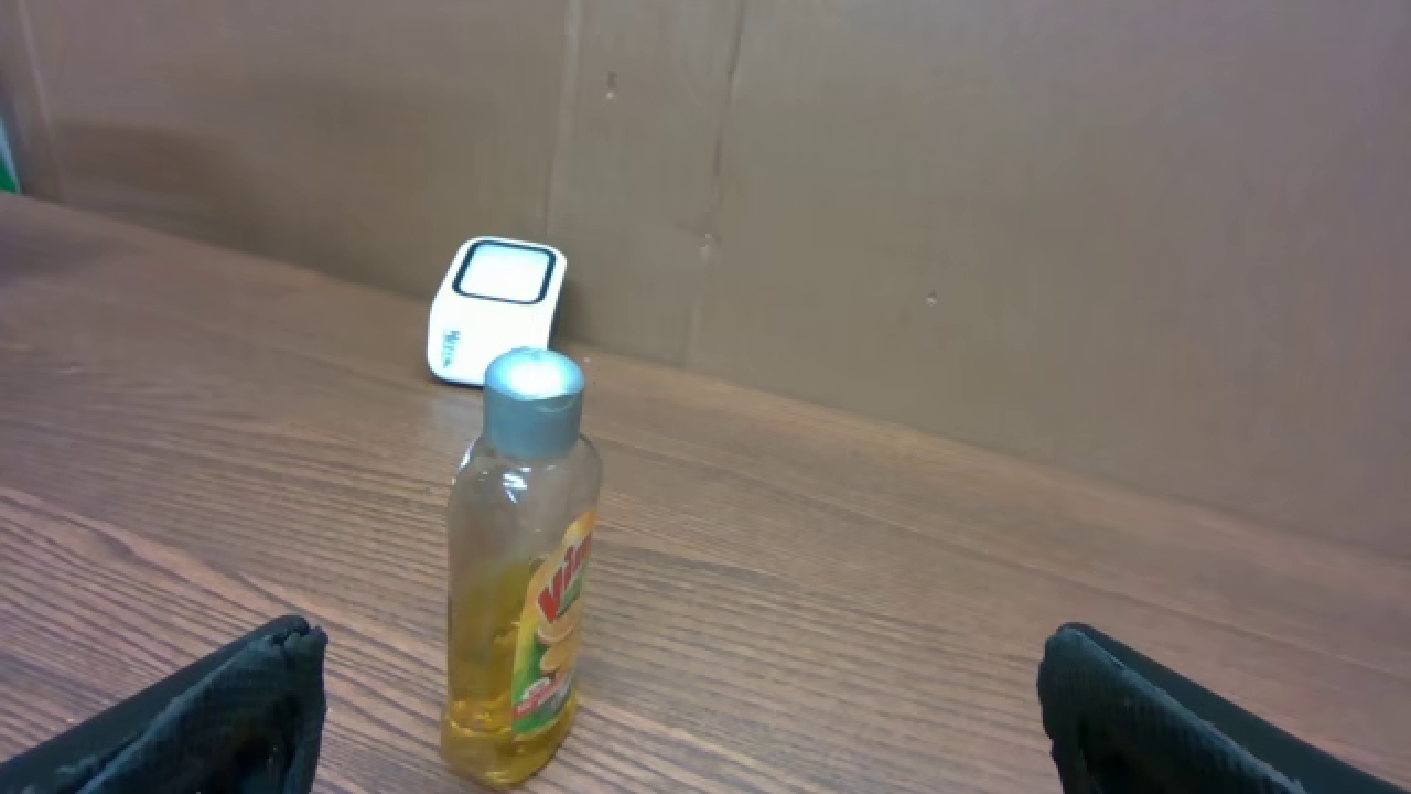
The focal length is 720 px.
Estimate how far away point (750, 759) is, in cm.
29.8
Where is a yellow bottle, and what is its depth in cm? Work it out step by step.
Position in the image: (532, 470)
Edge pixels: (450, 560), (584, 574)
Size in pixels = sqrt((584 - 450)^2 + (574 - 560)^2) = 135 px
Real size ≈ 4.4 cm
Distance from the camera = focal length * real size / size in pixels = 720 * 4.4 / 135 = 23.5 cm
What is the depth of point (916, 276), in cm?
57.9
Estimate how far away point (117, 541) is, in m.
0.348
